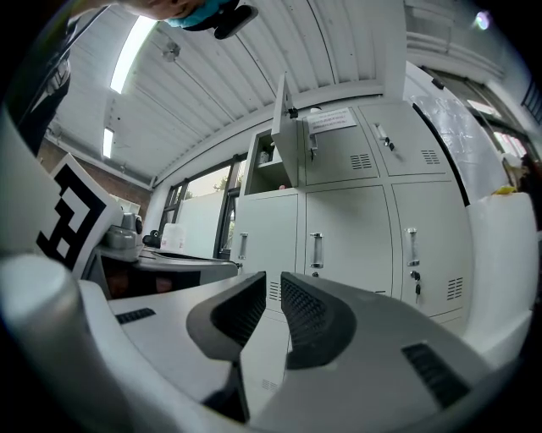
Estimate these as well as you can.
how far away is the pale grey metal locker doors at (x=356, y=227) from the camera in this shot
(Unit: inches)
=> Its depth is about 13.6 inches.
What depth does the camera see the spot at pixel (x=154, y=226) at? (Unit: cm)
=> That's 273.4 centimeters.
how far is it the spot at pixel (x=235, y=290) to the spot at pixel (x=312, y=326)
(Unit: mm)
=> Around 56 millimeters.
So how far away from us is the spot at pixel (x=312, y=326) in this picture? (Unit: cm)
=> 6.4 centimeters, roughly.
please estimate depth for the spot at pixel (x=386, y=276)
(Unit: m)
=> Roughly 0.268 meters.
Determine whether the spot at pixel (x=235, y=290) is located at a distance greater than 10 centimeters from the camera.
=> no
